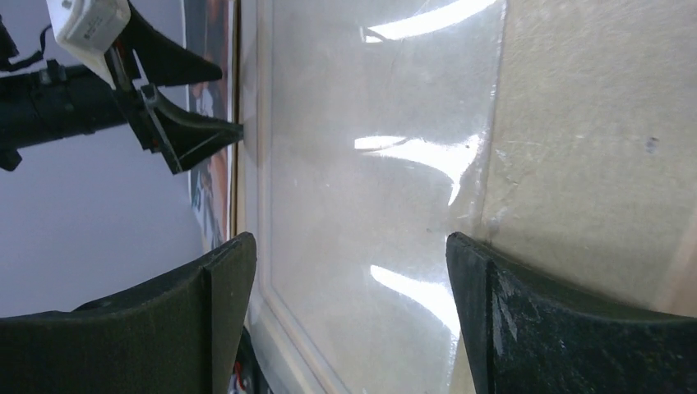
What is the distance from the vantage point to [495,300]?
0.099 meters

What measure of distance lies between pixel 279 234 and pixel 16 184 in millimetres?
551

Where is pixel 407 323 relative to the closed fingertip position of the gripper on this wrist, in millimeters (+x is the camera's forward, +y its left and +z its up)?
(44, -30, -51)

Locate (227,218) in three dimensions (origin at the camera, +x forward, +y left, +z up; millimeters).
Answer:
(498, 179, -22)

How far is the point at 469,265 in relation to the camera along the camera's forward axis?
121 mm

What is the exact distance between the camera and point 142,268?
0.714 metres

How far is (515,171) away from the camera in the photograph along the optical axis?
0.130 metres

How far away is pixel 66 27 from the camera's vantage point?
23.0cm

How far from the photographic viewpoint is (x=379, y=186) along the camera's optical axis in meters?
0.201

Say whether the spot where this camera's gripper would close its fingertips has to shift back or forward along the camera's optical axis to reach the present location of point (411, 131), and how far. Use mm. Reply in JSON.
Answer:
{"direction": "forward", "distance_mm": 24}

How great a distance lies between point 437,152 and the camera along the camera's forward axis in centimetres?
16.1

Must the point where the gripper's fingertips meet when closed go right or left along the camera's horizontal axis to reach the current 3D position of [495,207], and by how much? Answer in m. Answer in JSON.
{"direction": "right", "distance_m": 0.056}

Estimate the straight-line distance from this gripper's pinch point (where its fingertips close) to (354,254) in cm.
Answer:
8.3

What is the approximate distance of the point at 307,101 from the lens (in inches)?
10.25

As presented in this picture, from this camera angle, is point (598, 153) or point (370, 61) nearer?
point (598, 153)

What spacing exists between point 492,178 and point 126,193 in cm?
72.8

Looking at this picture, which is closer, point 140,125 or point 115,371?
point 115,371

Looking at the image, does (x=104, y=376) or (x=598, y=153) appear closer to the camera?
(x=104, y=376)

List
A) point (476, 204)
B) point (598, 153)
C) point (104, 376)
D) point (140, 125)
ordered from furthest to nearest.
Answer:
point (140, 125), point (476, 204), point (598, 153), point (104, 376)

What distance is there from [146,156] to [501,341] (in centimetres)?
74.7

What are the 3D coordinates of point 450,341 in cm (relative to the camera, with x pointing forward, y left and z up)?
(16.8, -4.5, -6.5)

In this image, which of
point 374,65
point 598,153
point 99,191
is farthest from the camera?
point 99,191

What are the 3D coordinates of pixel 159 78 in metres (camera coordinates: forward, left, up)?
(0.373, 0.206, 0.132)

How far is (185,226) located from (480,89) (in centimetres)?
73.6

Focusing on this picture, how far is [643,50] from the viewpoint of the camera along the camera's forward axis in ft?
0.309

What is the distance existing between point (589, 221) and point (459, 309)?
0.175ft

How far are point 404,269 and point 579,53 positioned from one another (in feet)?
0.405
